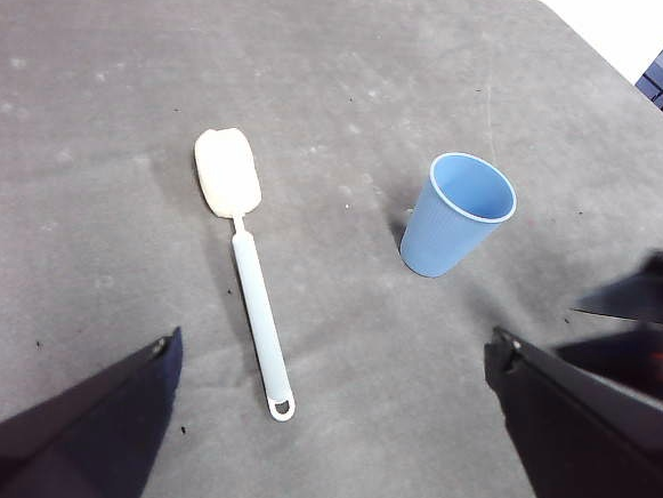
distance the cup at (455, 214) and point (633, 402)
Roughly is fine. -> 14 inches
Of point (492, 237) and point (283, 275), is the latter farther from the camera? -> no
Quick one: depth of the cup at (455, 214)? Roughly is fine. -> 17 inches
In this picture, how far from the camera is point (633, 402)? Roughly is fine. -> 4 inches
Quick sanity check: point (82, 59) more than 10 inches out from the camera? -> yes
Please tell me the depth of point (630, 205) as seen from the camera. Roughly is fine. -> 28 inches
